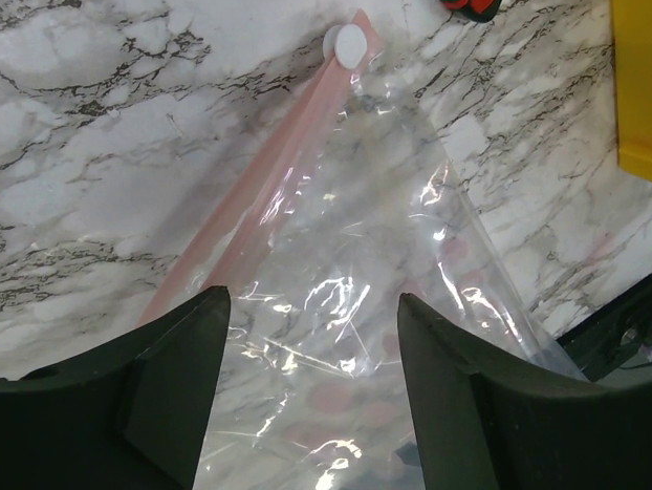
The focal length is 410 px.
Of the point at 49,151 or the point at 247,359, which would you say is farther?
the point at 247,359

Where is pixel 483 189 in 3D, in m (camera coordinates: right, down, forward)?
(0.098, -0.035, 0.255)

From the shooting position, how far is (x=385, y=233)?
23.6 centimetres

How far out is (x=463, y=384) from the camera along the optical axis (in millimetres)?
76

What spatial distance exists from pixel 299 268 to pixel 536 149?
0.558 feet

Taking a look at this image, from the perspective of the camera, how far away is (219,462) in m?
0.265

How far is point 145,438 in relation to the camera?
0.083 metres

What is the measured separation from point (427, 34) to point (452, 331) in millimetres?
148

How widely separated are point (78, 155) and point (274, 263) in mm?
99

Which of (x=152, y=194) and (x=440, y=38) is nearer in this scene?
(x=152, y=194)

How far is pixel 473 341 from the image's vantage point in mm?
98

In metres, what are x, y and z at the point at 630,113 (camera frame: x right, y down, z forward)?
(0.198, -0.085, 0.264)

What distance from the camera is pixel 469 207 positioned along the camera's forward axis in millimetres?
257

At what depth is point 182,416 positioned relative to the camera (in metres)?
0.104

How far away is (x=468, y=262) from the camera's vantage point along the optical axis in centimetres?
28.3

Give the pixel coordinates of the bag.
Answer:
(356, 278)

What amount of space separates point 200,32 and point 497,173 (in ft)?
0.615

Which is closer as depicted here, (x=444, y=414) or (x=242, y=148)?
(x=444, y=414)
